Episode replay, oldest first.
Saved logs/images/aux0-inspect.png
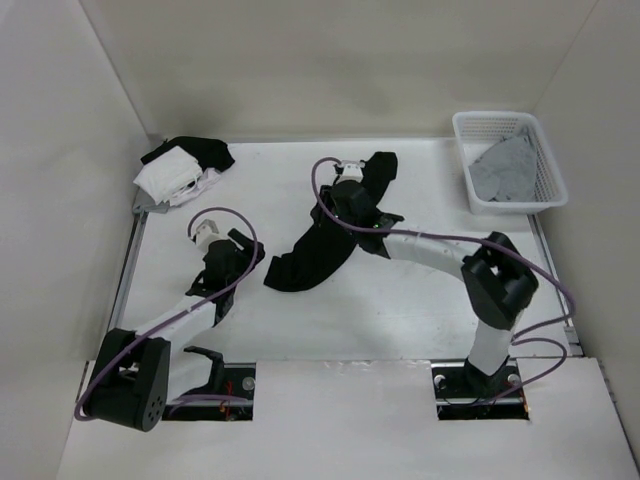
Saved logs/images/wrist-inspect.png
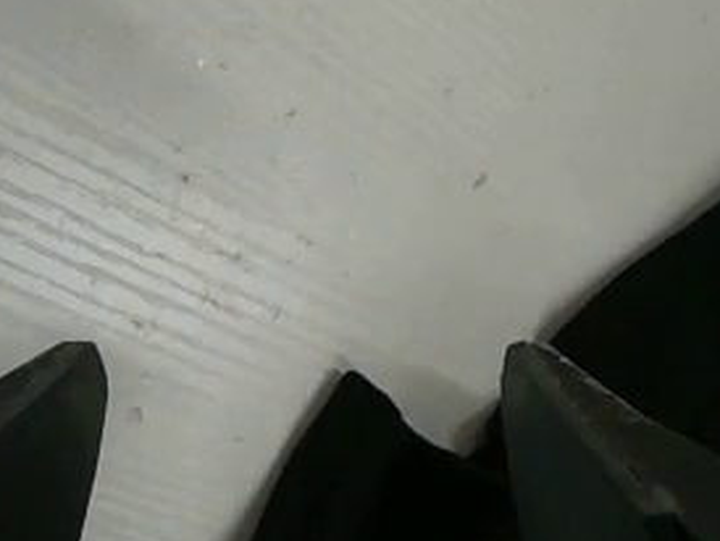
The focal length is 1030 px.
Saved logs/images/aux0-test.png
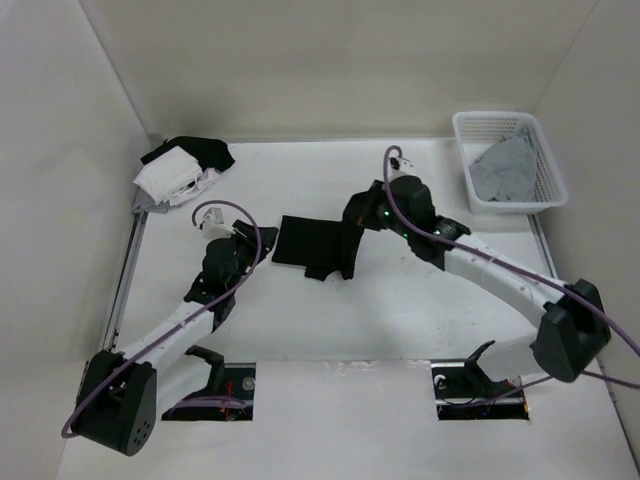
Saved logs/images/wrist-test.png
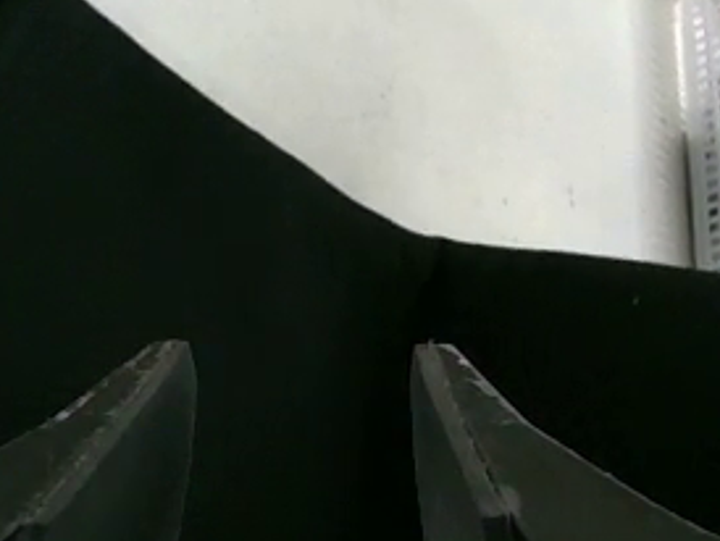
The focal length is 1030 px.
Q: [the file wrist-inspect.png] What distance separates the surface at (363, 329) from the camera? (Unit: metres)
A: 0.225 m
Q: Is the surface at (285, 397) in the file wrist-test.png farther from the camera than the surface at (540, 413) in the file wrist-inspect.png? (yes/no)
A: Yes
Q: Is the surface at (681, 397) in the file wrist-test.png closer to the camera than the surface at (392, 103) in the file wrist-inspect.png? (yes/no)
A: No
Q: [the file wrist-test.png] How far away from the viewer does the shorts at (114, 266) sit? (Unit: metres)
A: 0.281 m
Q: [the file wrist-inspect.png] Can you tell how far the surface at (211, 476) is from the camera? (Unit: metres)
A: 0.202 m
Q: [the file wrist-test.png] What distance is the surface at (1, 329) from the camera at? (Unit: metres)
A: 0.254 m
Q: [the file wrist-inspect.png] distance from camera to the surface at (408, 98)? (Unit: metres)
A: 0.232 m
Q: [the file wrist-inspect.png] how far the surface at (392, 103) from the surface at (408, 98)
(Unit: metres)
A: 0.005 m
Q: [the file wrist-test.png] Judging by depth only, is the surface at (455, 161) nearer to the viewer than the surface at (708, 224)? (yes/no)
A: Yes
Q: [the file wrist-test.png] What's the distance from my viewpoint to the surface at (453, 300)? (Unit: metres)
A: 0.361 m
